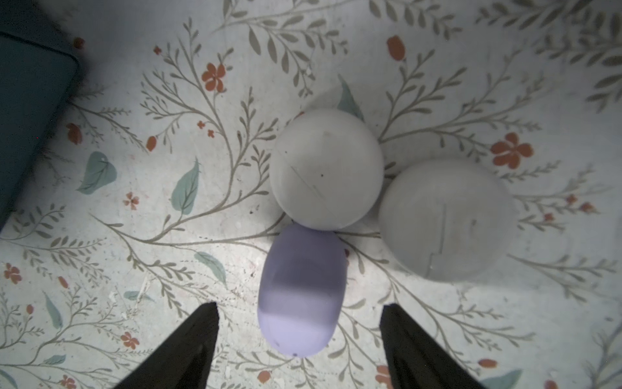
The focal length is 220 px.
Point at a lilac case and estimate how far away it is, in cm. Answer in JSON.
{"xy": [301, 289], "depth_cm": 9.4}
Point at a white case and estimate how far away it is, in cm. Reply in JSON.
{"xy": [325, 169], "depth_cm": 8.7}
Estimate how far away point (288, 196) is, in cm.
9.3
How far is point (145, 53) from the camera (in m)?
0.112
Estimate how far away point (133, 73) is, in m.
0.115
